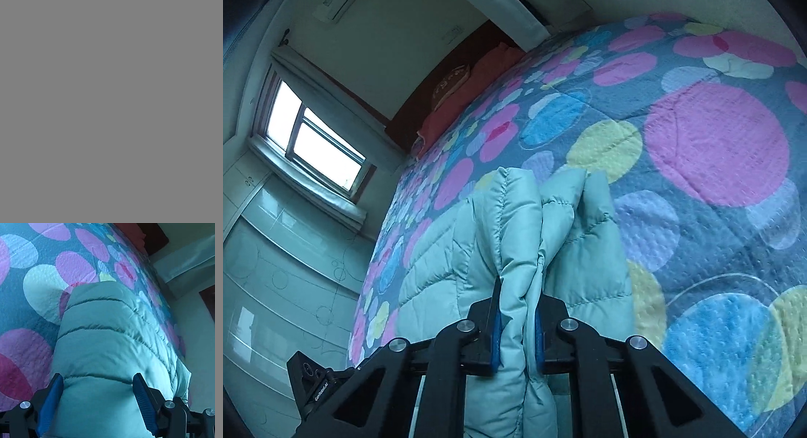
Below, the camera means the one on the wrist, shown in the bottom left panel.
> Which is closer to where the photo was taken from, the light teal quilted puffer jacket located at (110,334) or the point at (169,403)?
point at (169,403)
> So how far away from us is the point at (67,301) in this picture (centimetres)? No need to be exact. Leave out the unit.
23
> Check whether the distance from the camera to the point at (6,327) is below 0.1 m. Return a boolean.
false
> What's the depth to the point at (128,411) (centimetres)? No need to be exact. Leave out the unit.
10
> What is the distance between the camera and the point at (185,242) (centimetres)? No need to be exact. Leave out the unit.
139
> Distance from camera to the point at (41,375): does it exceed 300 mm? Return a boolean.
false
